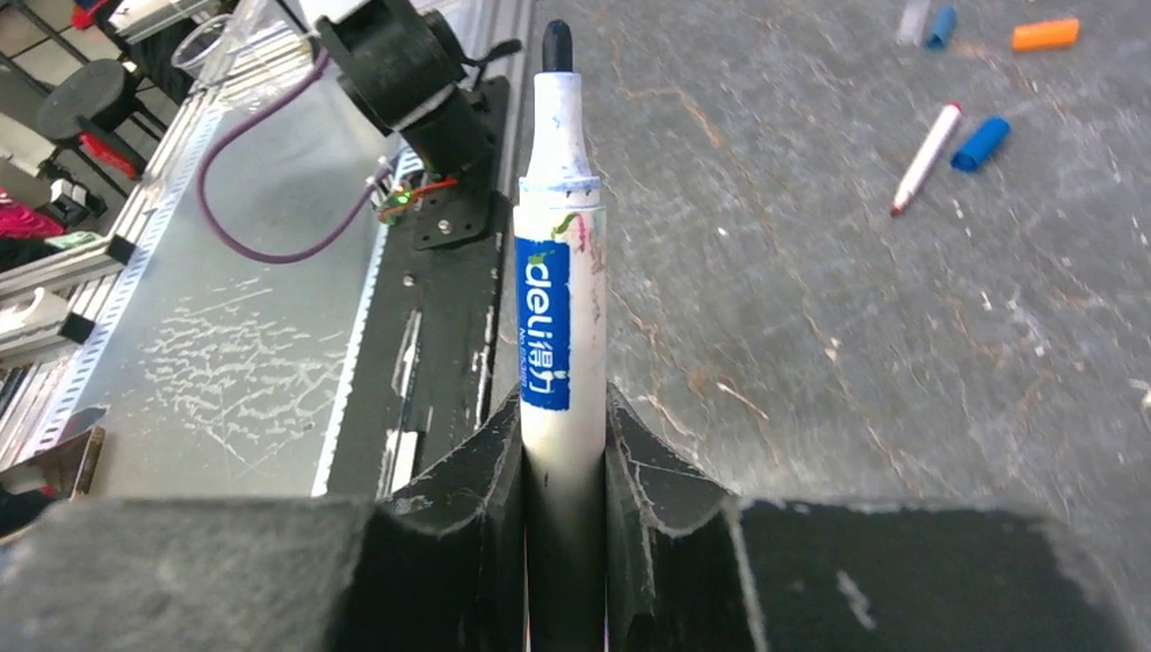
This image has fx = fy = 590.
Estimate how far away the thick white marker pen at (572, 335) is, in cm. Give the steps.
Physical span ≈ 1.4 cm
Endpoints: (519, 336), (606, 335)
Apparent span = √((606 − 519)² + (336 − 335)²) = 87 px
Depth = focal length × physical span / apparent span = 590 × 1.4 / 87 = 9.5 cm
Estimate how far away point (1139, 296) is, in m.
0.27
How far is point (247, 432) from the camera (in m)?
0.46
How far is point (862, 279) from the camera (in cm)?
32.8
